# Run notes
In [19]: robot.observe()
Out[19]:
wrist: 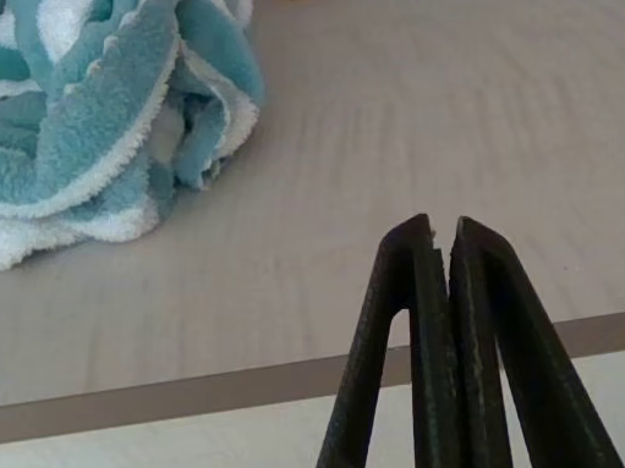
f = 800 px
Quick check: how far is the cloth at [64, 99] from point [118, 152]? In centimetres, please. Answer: ~3.0 cm
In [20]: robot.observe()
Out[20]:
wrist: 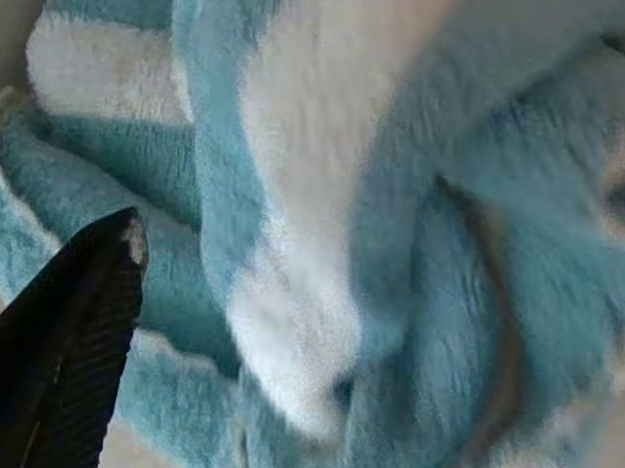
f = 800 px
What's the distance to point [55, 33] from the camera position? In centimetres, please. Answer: ~22.5 cm
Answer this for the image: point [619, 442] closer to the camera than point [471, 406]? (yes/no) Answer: No
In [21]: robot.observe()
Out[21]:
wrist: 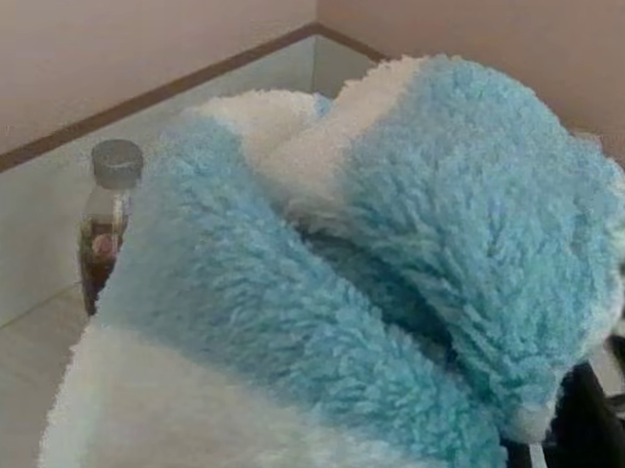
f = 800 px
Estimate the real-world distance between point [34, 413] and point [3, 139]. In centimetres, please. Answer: ~22.3 cm
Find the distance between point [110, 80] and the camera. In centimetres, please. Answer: ~72.9 cm
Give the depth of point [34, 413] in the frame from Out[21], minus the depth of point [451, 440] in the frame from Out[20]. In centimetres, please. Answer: 50.5 cm
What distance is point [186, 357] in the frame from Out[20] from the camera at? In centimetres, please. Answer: ~19.9 cm
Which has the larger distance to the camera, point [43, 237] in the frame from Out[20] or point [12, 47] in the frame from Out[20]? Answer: Point [12, 47] in the frame from Out[20]
